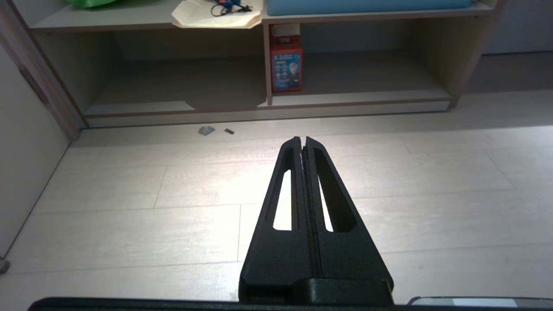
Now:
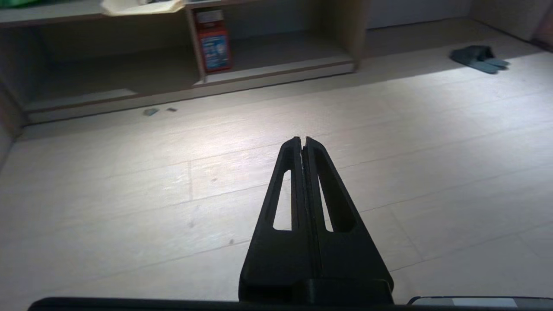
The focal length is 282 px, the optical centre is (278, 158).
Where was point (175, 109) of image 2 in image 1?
[233, 132]
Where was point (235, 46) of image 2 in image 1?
[310, 65]
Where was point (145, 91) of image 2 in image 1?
[204, 108]
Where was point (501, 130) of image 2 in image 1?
out of view
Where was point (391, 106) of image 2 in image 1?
[497, 167]
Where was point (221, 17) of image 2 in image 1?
[299, 32]
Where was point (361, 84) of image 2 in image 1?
[457, 130]
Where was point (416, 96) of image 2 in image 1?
[533, 157]
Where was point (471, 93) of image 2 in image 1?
out of view
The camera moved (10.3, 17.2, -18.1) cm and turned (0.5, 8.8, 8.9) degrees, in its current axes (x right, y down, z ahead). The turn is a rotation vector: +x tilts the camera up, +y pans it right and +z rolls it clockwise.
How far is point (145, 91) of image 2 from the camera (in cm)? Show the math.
In image 1: (204, 108)
Lens distortion: small
Without the rotation = (204, 108) rotated by (-0.5, -8.8, -8.9) degrees = (148, 124)
Shift in y = 124 - 91 = 33 px
Pixels from centre = 124 - 158 = -34 px
Depth = (focal length × move down - pixels from centre × move ahead) / shift = (282 × 17.2 - (-34) × (-18.1)) / 33 = (4850.4 - 615.4) / 33 = 4235 / 33 = 128.3 cm
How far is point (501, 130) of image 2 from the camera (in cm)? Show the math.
In image 1: out of view, so can't triangulate
Depth ≈ 116.9 cm
